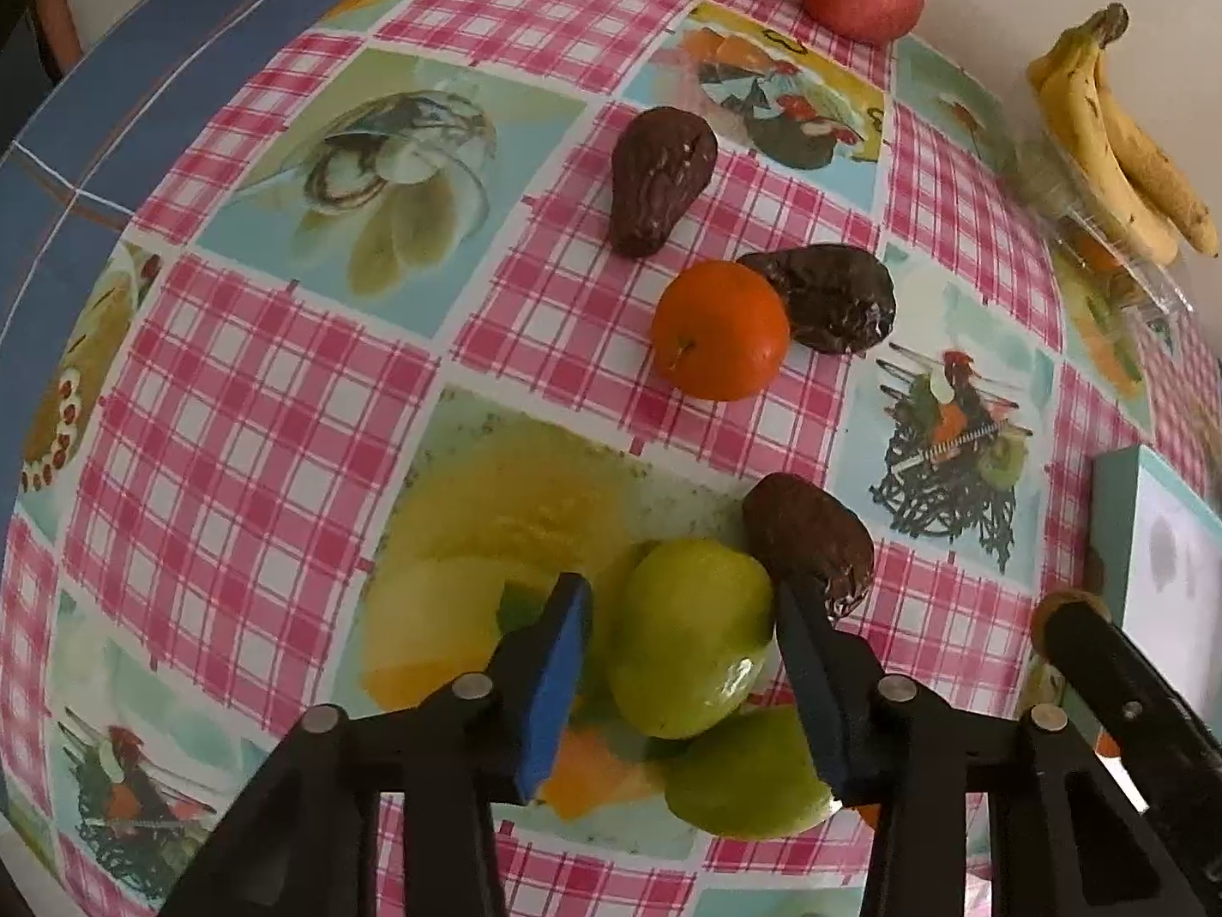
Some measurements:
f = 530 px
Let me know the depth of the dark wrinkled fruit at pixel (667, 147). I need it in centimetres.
14.4
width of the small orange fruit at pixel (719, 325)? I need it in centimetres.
3.7
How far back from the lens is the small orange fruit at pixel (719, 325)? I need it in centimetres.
13.0
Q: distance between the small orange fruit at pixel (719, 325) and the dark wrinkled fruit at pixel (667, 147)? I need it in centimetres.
6.5
